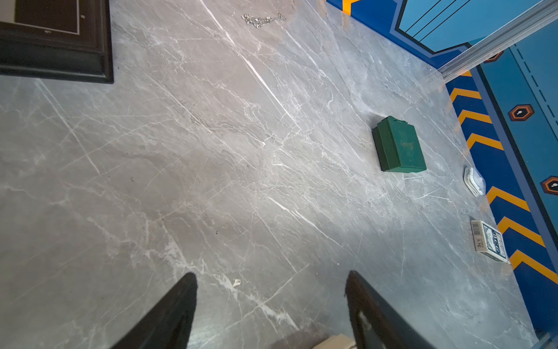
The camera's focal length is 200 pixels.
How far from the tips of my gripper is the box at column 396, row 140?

34.1 centimeters

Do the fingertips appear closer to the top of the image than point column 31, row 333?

yes

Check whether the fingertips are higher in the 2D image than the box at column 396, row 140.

no

